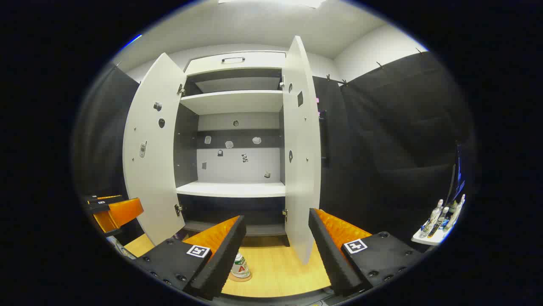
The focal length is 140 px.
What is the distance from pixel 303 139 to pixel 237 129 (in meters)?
0.526

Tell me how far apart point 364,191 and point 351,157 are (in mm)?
346

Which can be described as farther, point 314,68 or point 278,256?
point 314,68

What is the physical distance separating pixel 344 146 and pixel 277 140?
0.611 metres

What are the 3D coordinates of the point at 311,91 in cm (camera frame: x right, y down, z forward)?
(8.2, -15.5, 24.5)

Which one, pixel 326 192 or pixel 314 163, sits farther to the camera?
pixel 326 192

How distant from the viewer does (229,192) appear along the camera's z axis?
1.514 ft

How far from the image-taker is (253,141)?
0.749 metres

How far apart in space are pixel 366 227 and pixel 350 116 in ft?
3.633

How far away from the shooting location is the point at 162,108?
0.311m

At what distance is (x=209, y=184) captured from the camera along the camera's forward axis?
0.590 m

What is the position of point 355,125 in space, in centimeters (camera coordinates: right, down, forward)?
(70.9, -29.8, 97.0)

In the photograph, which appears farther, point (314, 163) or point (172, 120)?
point (172, 120)

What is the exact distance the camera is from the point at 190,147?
0.610m

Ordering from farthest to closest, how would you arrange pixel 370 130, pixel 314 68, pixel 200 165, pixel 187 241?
pixel 314 68
pixel 370 130
pixel 200 165
pixel 187 241

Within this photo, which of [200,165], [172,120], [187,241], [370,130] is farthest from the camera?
[370,130]

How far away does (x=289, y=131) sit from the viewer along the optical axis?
419 mm

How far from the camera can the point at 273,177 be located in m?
0.770

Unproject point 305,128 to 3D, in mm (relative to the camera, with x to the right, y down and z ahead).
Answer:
(73, -70, 283)

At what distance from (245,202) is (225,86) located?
769 millimetres

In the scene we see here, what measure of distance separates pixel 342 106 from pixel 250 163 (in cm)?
97.0

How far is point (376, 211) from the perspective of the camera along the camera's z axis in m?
0.730

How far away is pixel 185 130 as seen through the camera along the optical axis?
54.1cm
